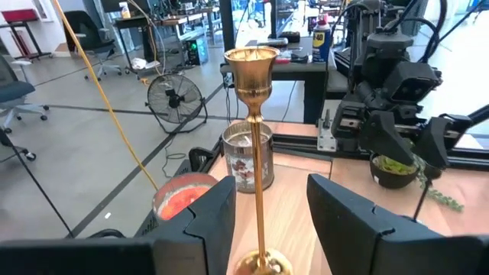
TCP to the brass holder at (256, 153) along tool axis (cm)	7
